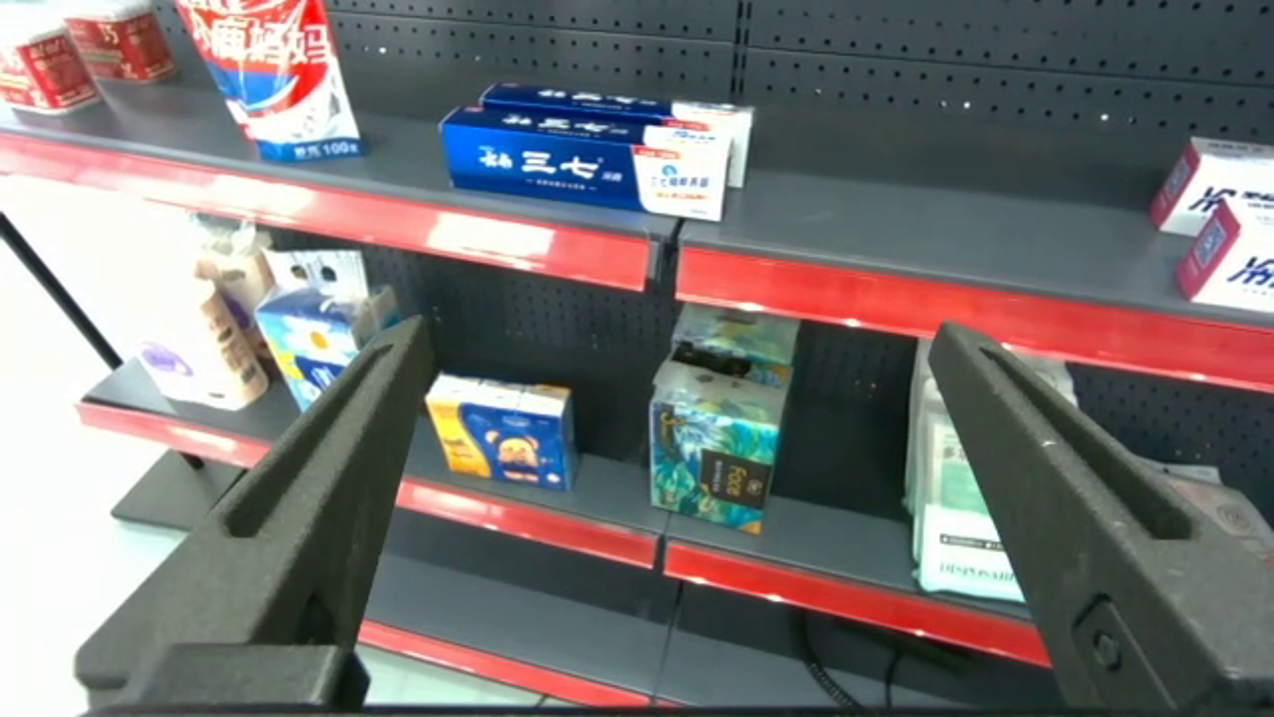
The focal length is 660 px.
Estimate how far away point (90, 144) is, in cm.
59.6
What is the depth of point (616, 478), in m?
0.820
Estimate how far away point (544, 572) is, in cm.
111.4
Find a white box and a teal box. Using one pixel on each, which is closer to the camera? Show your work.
White box: pixel (1227, 265), depth ≈ 41.3 cm
Teal box: pixel (713, 411), depth ≈ 64.9 cm
Comparison: 41.3 < 64.9
Answer: white box
